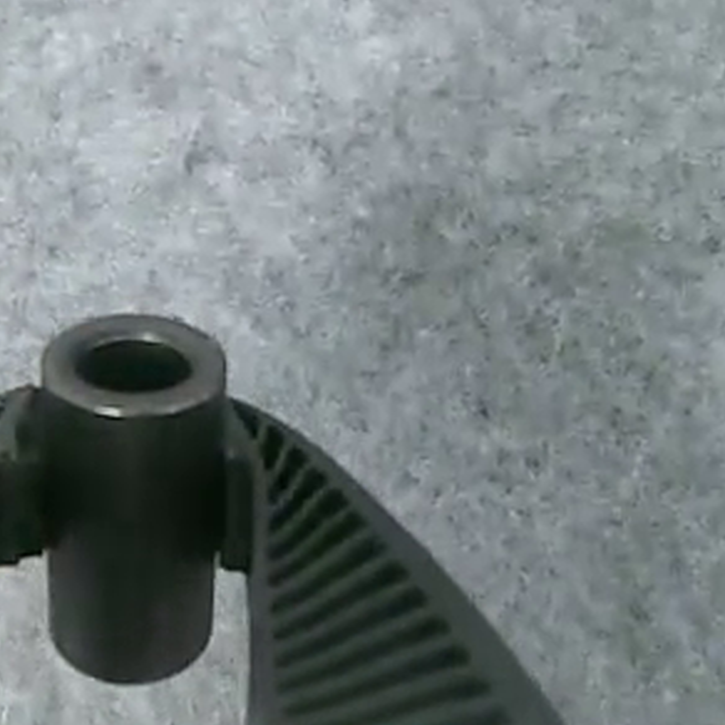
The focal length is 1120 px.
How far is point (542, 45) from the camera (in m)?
0.251
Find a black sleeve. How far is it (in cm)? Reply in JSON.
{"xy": [127, 574], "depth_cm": 12.1}
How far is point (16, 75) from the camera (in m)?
0.271
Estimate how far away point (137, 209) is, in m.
0.253
